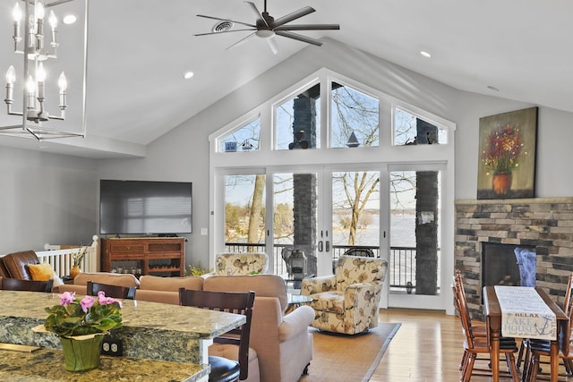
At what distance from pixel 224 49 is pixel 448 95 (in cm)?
321

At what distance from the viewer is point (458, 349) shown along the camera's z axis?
19.1 ft

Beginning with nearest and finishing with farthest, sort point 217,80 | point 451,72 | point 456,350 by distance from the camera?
point 456,350 → point 451,72 → point 217,80

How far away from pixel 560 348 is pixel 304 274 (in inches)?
187

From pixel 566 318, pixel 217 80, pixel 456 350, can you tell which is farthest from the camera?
pixel 217 80

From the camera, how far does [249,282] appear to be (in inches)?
164

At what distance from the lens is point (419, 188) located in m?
8.00

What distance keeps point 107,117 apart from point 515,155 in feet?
18.2

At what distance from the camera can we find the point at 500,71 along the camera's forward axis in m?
5.74

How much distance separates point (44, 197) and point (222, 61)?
3501 mm

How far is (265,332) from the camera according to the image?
13.5 ft

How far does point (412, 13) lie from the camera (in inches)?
208

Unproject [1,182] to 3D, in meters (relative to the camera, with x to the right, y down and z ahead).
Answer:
(-4.02, -0.13, 7.72)

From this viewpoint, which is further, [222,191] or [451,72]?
[222,191]

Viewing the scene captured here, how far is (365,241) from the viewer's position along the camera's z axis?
8242 millimetres

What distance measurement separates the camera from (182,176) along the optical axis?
921 centimetres

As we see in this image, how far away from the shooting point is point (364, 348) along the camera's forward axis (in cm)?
588

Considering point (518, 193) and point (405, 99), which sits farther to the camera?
point (405, 99)

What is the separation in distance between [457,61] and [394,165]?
2284mm

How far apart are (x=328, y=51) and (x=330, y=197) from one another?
226 cm

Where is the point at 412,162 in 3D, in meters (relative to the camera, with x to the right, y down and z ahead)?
(1.84, -0.42, 7.98)

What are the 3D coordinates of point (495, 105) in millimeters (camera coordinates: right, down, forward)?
(2769, -1139, 7246)

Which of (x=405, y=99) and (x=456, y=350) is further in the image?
(x=405, y=99)
